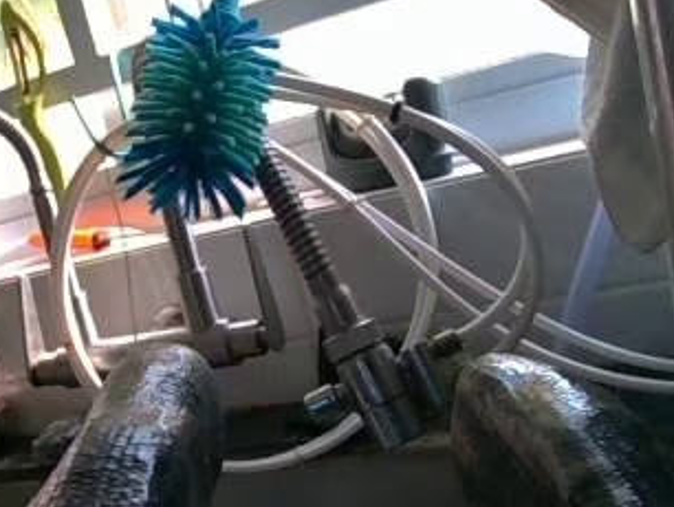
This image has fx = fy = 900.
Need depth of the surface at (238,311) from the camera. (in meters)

Approximately 0.545 meters.

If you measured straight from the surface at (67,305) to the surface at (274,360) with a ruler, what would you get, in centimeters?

Approximately 14.3 centimeters.

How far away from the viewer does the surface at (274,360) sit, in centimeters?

Approximately 56.0 centimeters.

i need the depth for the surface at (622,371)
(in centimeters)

Approximately 44.2 centimeters.

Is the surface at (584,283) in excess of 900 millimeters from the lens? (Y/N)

N.

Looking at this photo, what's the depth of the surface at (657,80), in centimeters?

Approximately 21.2 centimeters.

